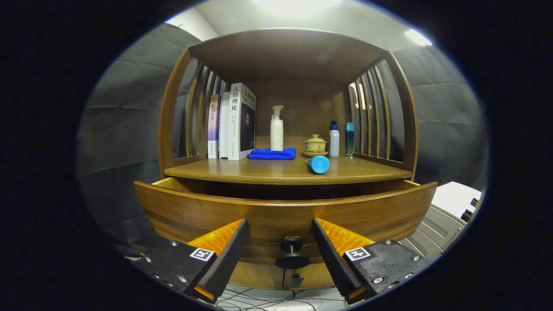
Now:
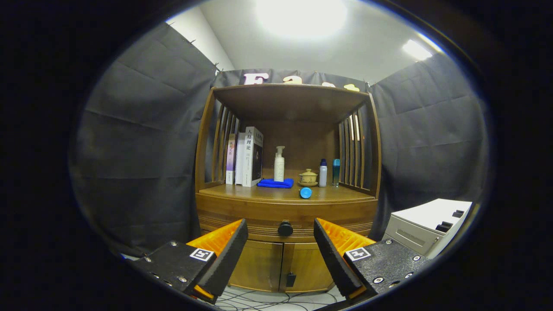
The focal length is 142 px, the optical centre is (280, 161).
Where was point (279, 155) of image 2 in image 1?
[276, 117]
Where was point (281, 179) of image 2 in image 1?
[279, 147]
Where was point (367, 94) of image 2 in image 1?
[385, 49]
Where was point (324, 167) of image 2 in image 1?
[335, 132]
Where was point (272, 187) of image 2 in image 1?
[268, 158]
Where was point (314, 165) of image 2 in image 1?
[320, 131]
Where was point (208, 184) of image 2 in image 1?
[179, 160]
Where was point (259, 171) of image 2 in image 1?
[250, 140]
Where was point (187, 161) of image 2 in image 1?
[173, 140]
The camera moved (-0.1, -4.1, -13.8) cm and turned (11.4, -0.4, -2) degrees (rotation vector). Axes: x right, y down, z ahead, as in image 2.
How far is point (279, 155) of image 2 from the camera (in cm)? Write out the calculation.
Match in image 1: (276, 117)
Lens distortion: too large to triangulate
Depth by eye ≈ 60.2 cm
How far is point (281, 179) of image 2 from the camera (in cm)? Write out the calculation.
Match in image 1: (279, 147)
Lens distortion: small
Corrected for the turn = (279, 147) rotated by (-11.4, 0.4, 2) degrees = (280, 175)
Disparity in y = 175 − 179 = -4 px, too small to triangulate
Depth by eye ≈ 58.9 cm
